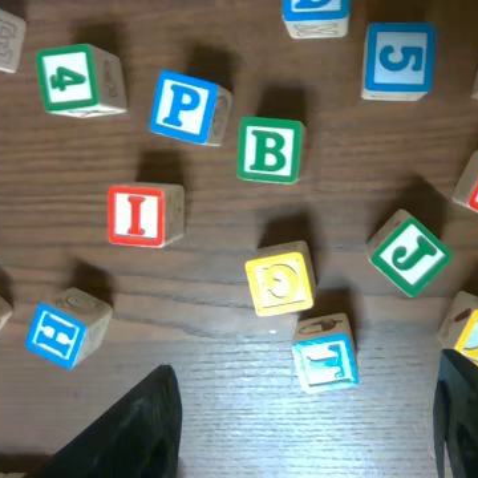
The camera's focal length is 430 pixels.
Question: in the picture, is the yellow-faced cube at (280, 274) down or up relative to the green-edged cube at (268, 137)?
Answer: down

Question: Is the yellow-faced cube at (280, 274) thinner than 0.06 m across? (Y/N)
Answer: Y

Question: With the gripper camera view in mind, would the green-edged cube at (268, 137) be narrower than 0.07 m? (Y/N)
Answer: Y

